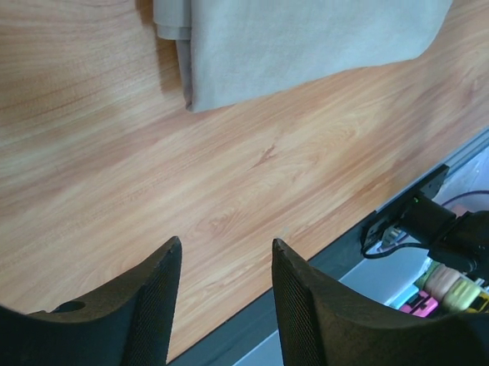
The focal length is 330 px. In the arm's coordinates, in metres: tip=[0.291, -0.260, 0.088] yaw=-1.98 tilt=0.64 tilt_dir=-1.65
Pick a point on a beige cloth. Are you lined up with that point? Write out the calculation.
Beige cloth: pixel (245, 49)
Spot straight below the gripper: (152, 169)
Error right in the picture ≈ 0.041 m
Error up in the picture ≈ 0.070 m
Picture right, in the arm's axes = (cos(yaw), sin(yaw)) = (cos(-1.98), sin(-1.98)) = (-0.398, -0.917)
Picture up, in the arm's axes = (-sin(yaw), cos(yaw)) = (0.917, -0.398)
Move = error right · picture right + error up · picture up = 0.041 · (-0.398, -0.917) + 0.070 · (0.917, -0.398) = (0.048, -0.065) m
Target = tip + move = (0.291, -0.260) + (0.048, -0.065) = (0.339, -0.325) m
Length of the move = √(0.048² + (-0.065)²) = 0.081 m
Lined up (within 0.02 m)? 0.081 ≥ 0.02, so no
